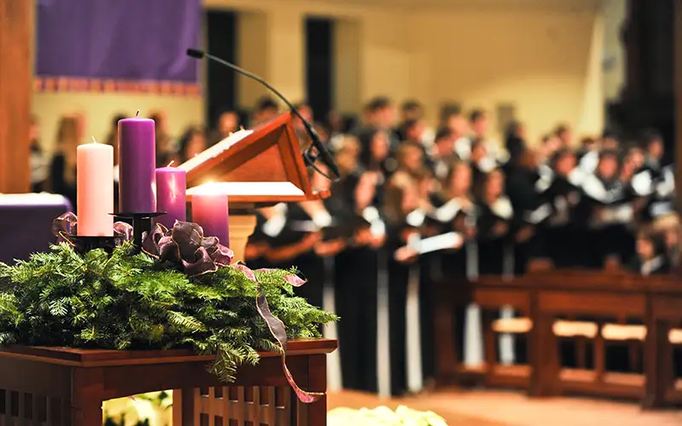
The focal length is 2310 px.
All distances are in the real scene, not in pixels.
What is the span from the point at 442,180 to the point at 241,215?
1108 cm

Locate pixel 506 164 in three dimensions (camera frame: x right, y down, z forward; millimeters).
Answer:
(1403, -407, 19544)

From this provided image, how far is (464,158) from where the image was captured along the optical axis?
19.8m

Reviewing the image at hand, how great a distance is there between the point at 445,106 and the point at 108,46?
17185 mm

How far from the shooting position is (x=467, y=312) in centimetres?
1651

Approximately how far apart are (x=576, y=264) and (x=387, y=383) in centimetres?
351

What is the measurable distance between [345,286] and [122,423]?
29.2ft

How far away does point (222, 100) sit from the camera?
2848 centimetres

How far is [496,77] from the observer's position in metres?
31.4

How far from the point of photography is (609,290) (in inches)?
581

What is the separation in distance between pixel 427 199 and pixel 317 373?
1187cm

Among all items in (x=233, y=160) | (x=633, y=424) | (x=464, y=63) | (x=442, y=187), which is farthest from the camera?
(x=464, y=63)

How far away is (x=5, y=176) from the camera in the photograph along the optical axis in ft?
25.4

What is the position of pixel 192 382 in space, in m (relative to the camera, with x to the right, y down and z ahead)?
(-0.26, 0.30, 4.03)

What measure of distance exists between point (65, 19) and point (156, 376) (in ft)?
20.2

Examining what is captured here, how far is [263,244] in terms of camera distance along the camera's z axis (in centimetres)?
1392

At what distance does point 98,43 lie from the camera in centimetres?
1004

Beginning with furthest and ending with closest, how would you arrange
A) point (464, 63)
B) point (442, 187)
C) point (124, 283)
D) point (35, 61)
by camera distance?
point (464, 63), point (442, 187), point (35, 61), point (124, 283)

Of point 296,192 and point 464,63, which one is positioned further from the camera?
point 464,63

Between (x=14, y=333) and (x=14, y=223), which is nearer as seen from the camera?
(x=14, y=333)

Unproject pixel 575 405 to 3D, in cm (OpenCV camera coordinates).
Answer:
(147, 121, 1448)

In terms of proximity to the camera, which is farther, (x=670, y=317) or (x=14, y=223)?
(x=670, y=317)

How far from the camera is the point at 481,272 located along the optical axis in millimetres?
16768
